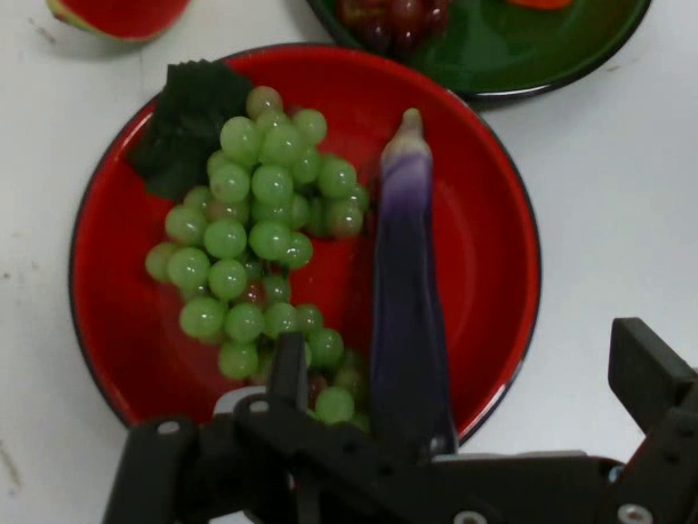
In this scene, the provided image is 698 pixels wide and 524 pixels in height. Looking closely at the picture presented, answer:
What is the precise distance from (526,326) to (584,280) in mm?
68

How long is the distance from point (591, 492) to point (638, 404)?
0.216 ft

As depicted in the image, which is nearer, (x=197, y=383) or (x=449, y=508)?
(x=449, y=508)

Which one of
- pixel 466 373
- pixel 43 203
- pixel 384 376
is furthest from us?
pixel 43 203

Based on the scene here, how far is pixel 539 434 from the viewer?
373 mm

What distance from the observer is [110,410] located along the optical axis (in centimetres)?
33.8

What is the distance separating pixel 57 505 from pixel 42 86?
0.24 m

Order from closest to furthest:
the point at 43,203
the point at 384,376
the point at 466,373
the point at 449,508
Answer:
the point at 449,508, the point at 384,376, the point at 466,373, the point at 43,203

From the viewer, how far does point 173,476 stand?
0.368ft

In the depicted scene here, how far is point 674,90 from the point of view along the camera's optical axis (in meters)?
0.43

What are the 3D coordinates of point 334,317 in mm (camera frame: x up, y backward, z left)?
(-31, -379, 8)

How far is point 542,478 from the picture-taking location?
11.1 cm

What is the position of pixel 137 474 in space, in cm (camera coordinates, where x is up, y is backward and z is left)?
(-3.5, -11.3, 3.5)

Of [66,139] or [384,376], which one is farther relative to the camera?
[66,139]

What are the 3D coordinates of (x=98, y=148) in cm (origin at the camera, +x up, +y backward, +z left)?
(6.7, -41.1, 14.8)

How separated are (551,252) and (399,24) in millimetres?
157

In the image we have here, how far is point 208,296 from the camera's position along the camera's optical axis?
1.068ft

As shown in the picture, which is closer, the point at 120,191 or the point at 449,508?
the point at 449,508

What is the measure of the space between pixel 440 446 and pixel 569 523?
0.21 m

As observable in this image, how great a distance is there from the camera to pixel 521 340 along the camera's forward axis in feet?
1.14

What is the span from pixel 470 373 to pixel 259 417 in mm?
245

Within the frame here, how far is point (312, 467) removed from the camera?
0.12 meters

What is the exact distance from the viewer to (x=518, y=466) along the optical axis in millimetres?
114
